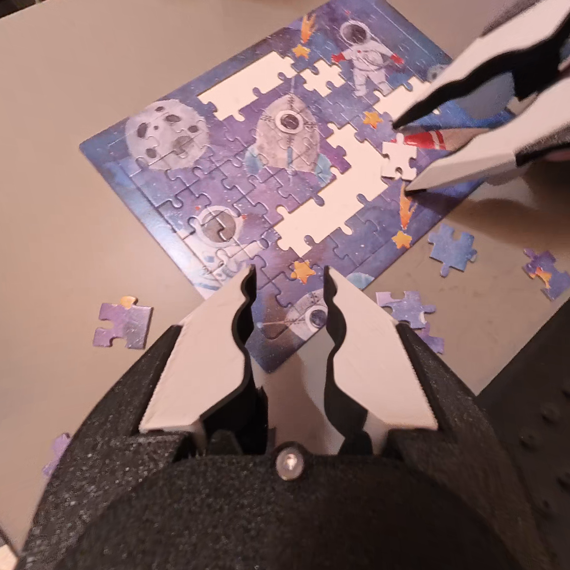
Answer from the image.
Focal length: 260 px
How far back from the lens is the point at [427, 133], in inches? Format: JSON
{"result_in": 9}
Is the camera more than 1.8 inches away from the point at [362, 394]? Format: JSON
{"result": true}
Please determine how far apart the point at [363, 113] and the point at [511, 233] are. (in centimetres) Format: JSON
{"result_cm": 15}
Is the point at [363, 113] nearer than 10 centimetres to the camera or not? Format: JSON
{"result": false}
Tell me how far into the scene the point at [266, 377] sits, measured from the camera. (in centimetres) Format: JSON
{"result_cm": 17}
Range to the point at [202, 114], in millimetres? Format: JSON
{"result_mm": 214}
